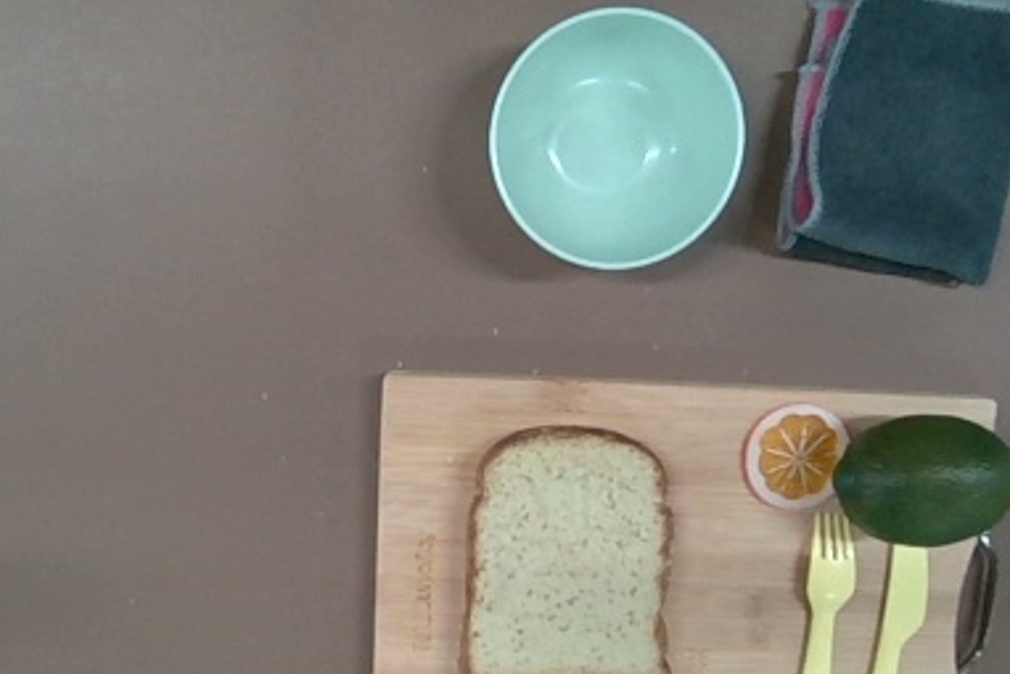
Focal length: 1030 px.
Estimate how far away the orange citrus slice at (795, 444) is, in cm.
55.9
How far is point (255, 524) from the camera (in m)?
0.576
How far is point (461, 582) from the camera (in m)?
0.569
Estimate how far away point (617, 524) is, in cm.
54.9
